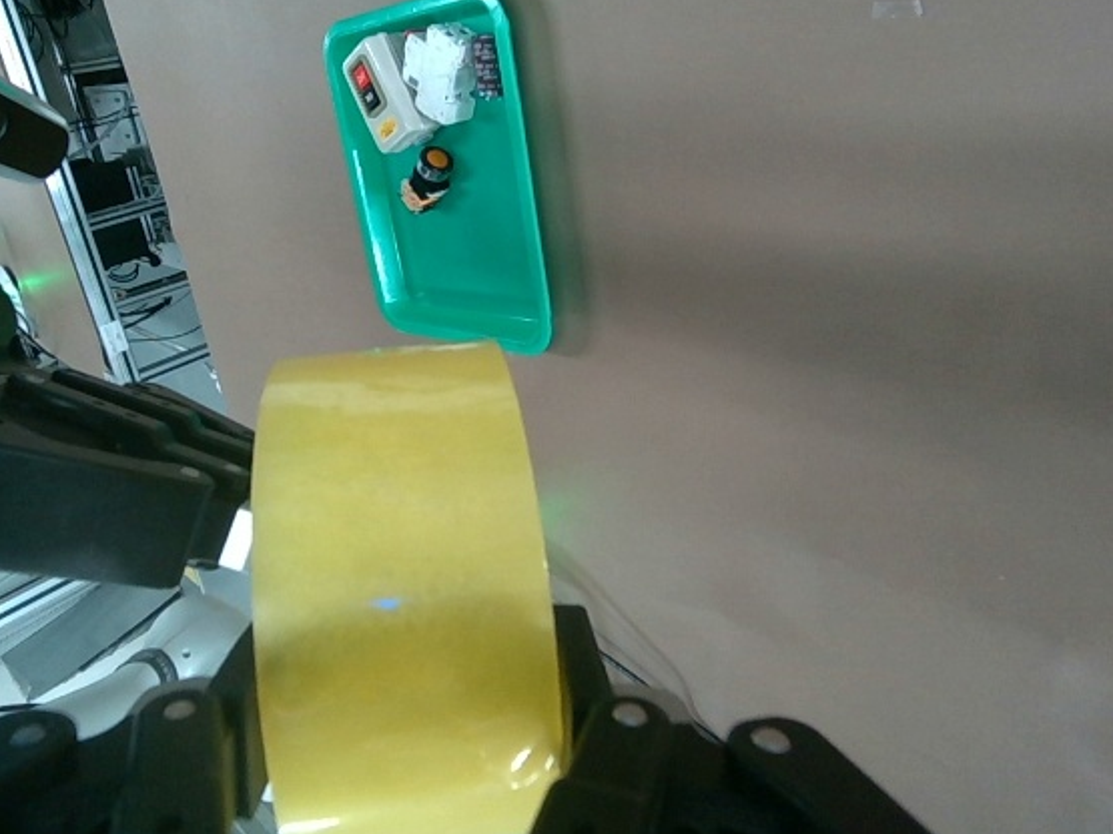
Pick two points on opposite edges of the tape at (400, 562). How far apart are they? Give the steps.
Physical size: about 4.8 cm
Opposite edges: (253, 616), (548, 583)
Apparent size = sqrt((548 - 253)^2 + (616 - 583)^2) = 297 px
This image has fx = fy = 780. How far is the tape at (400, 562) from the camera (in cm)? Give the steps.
Depth = focal length * physical size / apparent size = 780 * 4.8 / 297 = 12.6 cm
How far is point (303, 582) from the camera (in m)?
0.125
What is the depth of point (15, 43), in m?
1.671
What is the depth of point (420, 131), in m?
0.734
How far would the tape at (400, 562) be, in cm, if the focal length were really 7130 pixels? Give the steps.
Depth = focal length * physical size / apparent size = 7130 * 4.8 / 297 = 115.2 cm
